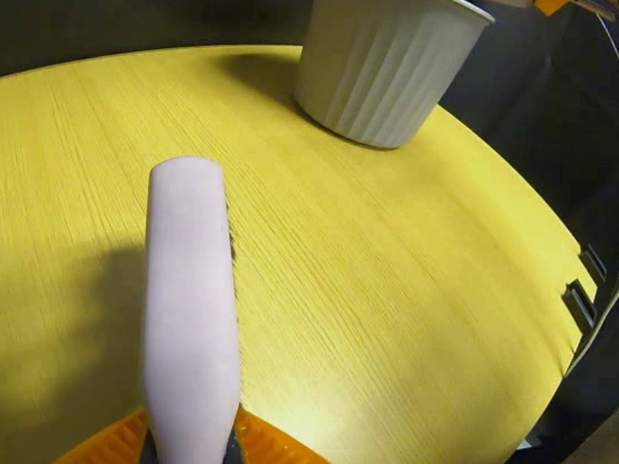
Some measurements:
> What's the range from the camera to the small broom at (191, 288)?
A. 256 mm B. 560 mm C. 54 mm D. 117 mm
D.
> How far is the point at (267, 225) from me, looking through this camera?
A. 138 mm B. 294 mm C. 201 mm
B.
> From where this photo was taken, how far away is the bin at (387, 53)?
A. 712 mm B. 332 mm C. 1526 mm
B.
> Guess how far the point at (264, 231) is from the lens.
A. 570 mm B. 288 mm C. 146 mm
B.
